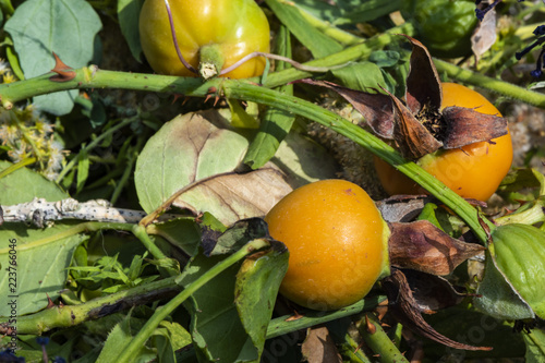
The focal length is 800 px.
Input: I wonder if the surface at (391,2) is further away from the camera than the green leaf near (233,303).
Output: Yes
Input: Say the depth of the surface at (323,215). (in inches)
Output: Approx. 5.3 in
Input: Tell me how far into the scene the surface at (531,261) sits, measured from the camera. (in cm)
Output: Approx. 13.3 cm
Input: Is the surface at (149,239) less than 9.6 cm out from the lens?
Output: No
